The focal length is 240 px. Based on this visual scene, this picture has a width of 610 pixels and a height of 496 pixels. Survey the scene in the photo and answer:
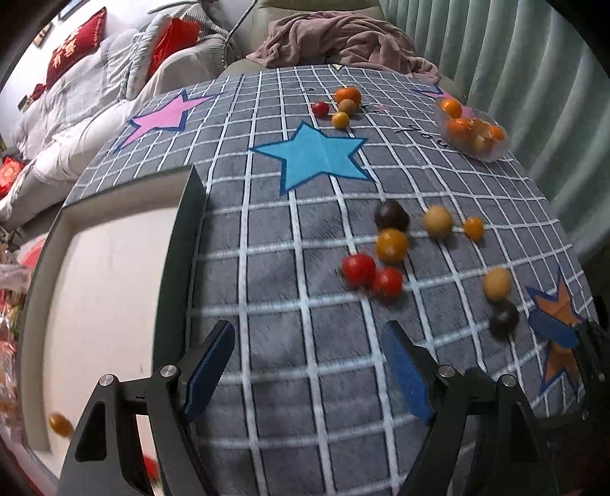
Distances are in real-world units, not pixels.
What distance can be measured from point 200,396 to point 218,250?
115 millimetres

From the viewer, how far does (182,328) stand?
0.130 m

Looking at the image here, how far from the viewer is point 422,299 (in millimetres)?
148

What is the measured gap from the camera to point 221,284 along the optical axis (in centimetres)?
15.2

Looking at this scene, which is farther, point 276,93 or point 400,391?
point 276,93

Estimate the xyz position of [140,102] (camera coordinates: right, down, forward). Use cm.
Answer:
(-67.1, -63.7, 59.8)

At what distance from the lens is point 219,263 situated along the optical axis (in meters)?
0.160

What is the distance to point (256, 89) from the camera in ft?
1.124

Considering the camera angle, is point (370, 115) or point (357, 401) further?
point (370, 115)

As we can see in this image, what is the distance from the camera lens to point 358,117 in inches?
10.80

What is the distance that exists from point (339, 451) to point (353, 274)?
0.357ft

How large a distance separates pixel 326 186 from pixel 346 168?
36mm

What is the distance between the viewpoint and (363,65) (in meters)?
0.611

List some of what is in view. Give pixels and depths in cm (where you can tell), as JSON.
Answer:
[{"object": "white tray", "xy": [191, 214], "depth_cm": 16.1}, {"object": "dark plum", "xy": [391, 216], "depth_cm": 16.2}, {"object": "orange tomato", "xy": [392, 244], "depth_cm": 14.9}, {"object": "blanket", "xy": [343, 38]}]

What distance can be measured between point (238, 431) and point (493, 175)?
0.385 metres

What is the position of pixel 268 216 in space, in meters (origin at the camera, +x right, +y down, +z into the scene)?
(-0.031, -0.035, 0.182)

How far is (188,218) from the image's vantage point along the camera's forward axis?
155 millimetres

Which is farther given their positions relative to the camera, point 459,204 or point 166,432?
point 459,204
